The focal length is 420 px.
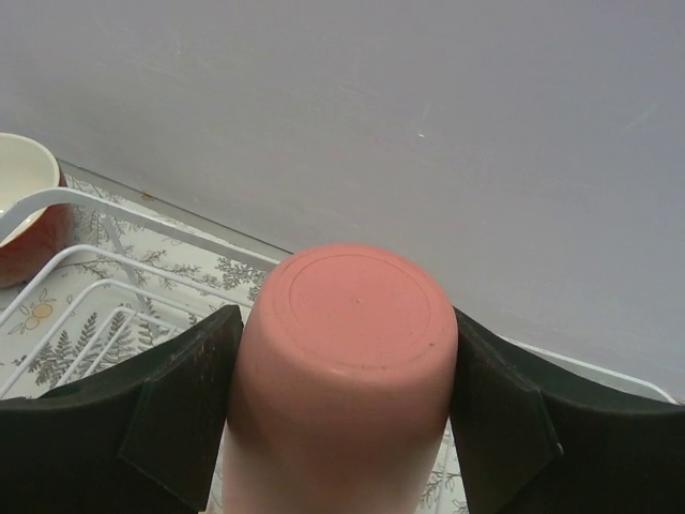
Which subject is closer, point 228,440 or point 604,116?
point 228,440

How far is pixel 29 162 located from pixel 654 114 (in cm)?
37.5

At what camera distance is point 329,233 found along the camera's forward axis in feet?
1.036

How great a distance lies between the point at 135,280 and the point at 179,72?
148 mm

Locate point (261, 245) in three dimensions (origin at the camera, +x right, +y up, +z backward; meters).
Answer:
(-0.066, 0.013, -0.340)

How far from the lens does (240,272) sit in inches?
12.48

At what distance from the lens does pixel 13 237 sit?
0.250 metres

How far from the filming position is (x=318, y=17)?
0.195 metres

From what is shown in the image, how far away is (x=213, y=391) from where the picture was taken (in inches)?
4.60

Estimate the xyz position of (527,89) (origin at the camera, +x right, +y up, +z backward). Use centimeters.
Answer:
(8.1, 7.6, -18.4)

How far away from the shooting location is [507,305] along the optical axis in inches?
11.57

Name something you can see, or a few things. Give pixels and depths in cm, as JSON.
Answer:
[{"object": "cup", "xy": [348, 353], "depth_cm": 10.3}]

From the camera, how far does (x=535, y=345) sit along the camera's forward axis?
1.010 feet

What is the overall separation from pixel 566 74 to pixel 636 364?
0.218 meters

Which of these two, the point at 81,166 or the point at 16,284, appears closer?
the point at 16,284

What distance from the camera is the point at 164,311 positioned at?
295 millimetres

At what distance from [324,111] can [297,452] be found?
18.6 centimetres

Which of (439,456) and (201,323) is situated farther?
(439,456)
